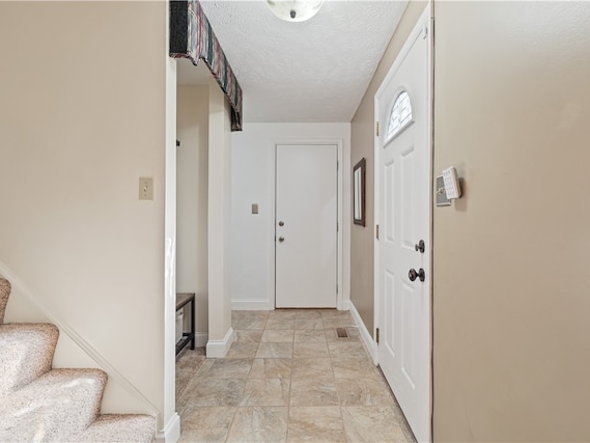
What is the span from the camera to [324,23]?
72.0 inches

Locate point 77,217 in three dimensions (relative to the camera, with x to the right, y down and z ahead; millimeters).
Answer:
(-1029, -20, 1498)

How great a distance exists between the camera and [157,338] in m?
1.48

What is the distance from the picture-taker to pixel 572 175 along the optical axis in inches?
24.8

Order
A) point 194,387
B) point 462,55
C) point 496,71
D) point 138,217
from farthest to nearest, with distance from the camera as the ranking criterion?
point 194,387, point 138,217, point 462,55, point 496,71

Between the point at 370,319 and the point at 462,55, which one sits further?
the point at 370,319

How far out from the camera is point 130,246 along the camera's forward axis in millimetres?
1488

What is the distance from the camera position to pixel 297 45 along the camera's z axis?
6.76 ft

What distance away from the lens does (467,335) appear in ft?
3.48

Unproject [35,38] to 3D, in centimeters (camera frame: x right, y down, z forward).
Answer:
(-122, -86, 150)

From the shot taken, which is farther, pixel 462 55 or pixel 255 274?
pixel 255 274

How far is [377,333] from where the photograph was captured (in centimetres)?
228

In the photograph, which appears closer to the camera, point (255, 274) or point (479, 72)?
point (479, 72)

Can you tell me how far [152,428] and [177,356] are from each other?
106 cm

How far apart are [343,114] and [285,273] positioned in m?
1.98

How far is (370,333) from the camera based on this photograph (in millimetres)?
2563

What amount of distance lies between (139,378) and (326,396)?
3.51 ft

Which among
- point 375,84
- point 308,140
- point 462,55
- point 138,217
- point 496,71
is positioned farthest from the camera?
point 308,140

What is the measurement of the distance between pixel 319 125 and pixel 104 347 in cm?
316

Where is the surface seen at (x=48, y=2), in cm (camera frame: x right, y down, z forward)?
(-116, -103, 149)

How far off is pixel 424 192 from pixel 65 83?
5.74 ft

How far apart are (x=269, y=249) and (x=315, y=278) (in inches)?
26.7

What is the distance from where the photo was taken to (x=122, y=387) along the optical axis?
1484mm
